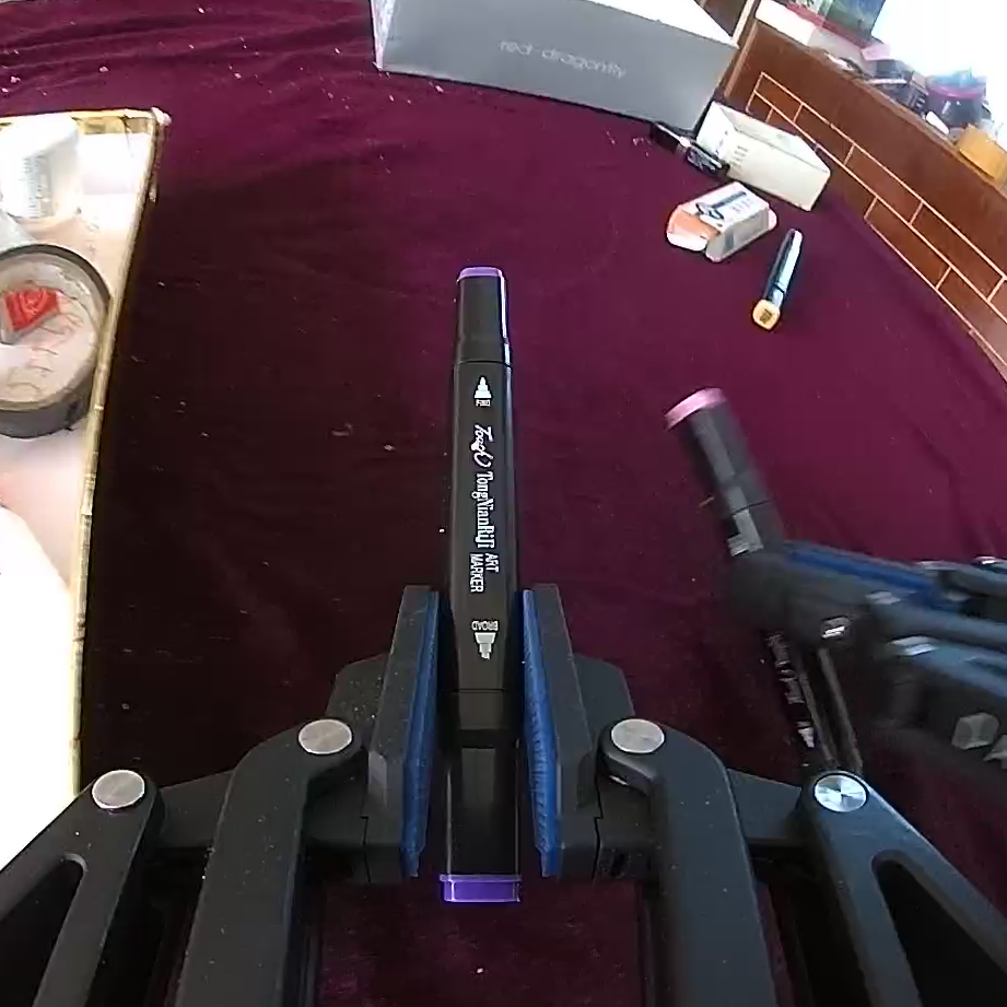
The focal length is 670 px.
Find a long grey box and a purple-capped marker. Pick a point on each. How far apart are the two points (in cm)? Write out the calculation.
Long grey box: at (547, 28), depth ≈ 43.1 cm
Purple-capped marker: at (483, 466), depth ≈ 13.1 cm
Gap in the image plane ≈ 31.7 cm
Depth gap = 43.1 - 13.1 = 30.0 cm
Distance = √(gap in the image plane² + depth gap²) = √(31.7² + 30.0²) = 43.6 cm
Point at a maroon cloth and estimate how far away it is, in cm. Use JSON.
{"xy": [306, 192], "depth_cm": 30.2}
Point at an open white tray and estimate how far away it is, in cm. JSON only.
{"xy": [109, 313], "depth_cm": 15.8}
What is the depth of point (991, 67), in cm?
80.1
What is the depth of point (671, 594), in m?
0.198
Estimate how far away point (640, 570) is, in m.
0.201
